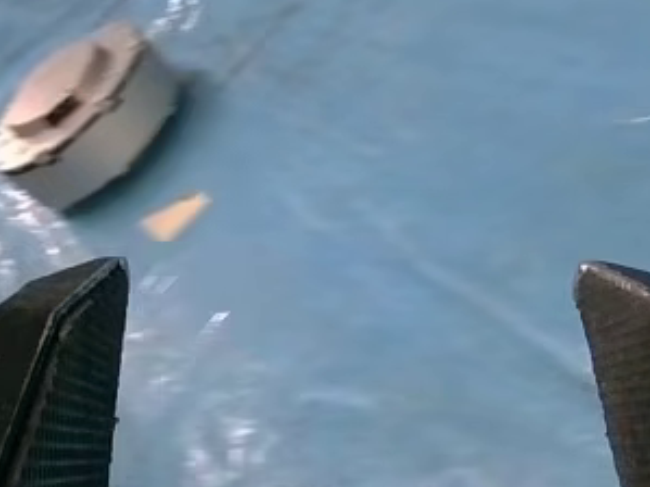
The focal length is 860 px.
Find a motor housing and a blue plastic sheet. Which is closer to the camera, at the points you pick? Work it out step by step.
Motor housing: at (85, 120), depth ≈ 32.9 cm
Blue plastic sheet: at (483, 101), depth ≈ 25.5 cm
Comparison: 25.5 < 32.9
Answer: blue plastic sheet
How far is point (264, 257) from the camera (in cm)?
27.3
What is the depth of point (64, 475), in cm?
7.5
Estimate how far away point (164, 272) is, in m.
0.305
